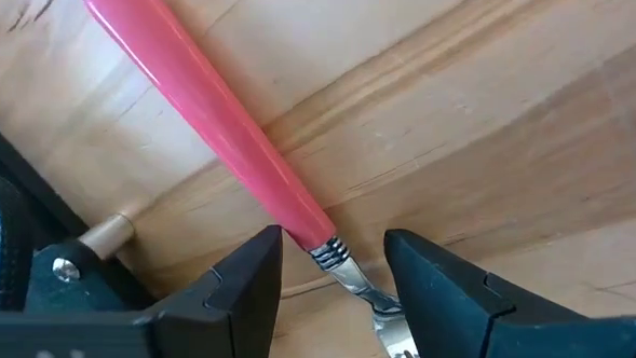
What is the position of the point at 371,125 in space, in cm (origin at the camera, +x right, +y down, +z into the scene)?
(1.5, -1.5, 9.6)

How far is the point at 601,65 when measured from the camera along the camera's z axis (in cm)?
7.9

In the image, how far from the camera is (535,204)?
9.8 centimetres

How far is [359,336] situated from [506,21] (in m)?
0.116

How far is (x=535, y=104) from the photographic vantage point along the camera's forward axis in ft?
0.281

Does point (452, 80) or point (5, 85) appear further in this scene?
point (5, 85)

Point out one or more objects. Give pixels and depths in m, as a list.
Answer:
- table (483,115): 0.089 m
- pink utensil (213,115): 0.090 m

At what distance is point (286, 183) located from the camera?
0.098m

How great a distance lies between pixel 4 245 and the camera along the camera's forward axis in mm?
98

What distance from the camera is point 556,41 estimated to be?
7.9cm

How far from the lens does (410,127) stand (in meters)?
0.094

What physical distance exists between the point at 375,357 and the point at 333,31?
0.123 metres

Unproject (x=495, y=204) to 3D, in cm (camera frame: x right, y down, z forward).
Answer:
(5.1, 0.7, 10.0)

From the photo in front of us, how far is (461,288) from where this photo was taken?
0.224 feet

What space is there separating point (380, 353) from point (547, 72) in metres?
0.114

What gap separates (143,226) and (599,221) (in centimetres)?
14.8

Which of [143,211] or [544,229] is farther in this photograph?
[143,211]

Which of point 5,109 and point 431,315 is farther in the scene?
point 5,109
